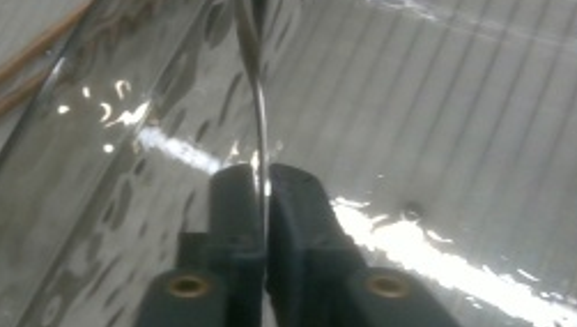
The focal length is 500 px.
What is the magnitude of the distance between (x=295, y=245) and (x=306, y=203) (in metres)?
0.011

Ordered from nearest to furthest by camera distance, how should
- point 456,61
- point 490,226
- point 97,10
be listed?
point 97,10
point 490,226
point 456,61

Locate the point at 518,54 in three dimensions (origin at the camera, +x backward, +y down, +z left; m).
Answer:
(-0.212, -0.043, -0.089)

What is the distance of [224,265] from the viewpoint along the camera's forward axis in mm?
75

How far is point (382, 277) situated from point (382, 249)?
0.122 meters

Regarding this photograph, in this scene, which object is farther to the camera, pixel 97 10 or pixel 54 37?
pixel 54 37

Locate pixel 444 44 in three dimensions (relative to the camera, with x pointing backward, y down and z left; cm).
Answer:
(-21.6, -4.8, -6.3)

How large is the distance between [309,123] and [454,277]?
79 millimetres

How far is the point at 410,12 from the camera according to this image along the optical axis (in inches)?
8.77

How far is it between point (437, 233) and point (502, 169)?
1.35 inches

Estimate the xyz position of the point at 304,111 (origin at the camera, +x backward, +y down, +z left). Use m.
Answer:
(-0.212, -0.021, -0.006)

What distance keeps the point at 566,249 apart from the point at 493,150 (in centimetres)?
4.2

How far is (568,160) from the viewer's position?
0.645 feet

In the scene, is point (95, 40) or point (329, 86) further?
point (329, 86)

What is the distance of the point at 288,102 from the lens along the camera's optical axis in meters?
0.214

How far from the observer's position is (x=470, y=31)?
217 mm

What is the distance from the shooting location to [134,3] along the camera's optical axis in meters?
0.159

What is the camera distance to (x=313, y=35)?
0.731 feet

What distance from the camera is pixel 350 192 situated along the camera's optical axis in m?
0.199

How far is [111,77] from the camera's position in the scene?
16.0 centimetres

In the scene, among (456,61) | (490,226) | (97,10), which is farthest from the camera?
(456,61)

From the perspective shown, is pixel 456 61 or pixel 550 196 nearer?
pixel 550 196

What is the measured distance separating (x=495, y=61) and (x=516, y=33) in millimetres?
15
